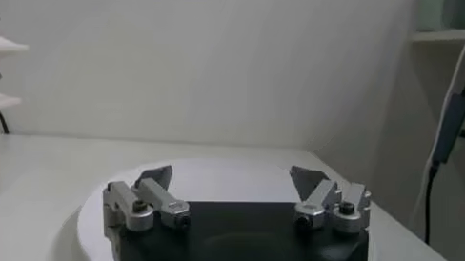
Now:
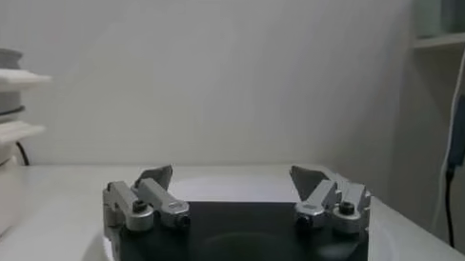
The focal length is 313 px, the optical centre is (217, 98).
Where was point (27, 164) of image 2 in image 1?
[6, 132]
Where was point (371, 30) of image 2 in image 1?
[370, 20]
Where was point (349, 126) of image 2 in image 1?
[339, 115]
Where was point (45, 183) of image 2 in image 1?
[24, 155]
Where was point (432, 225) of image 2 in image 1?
[410, 219]
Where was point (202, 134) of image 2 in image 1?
[190, 115]
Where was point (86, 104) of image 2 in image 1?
[71, 76]
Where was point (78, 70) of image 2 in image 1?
[64, 39]
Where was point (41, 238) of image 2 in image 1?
[14, 214]
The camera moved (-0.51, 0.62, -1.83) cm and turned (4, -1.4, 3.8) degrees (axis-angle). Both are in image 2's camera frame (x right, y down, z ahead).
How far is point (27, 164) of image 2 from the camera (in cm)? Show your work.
Same point in image 1: (6, 132)
Lens distortion: small
Corrected for the turn = (6, 132) rotated by (-4, 1.4, -3.8) degrees = (18, 167)
Disparity in x = 18 − 27 = -9 px, too small to triangulate
Estimated depth ≈ 66.0 cm
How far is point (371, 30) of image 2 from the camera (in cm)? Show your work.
Same point in image 1: (370, 20)
Lens distortion: small
Corrected for the turn = (370, 20) rotated by (-4, 1.4, -3.8) degrees = (372, 32)
Disparity in y = 32 − 30 = 2 px, too small to triangulate
Estimated depth ≈ 71.7 cm
